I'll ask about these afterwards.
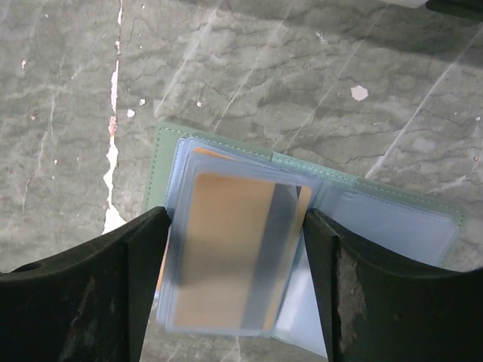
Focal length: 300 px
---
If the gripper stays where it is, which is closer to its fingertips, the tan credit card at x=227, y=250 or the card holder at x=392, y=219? the tan credit card
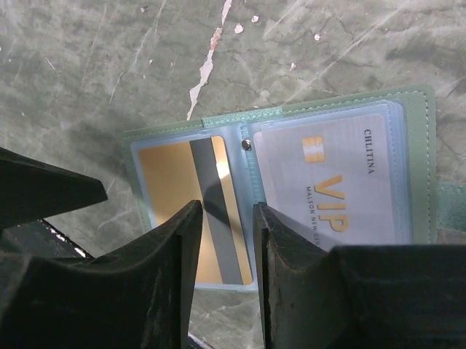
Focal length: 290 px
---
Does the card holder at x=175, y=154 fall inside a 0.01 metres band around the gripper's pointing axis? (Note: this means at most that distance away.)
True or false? false
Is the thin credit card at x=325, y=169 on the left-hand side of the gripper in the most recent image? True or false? false
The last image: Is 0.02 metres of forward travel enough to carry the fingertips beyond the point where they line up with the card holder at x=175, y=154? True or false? false
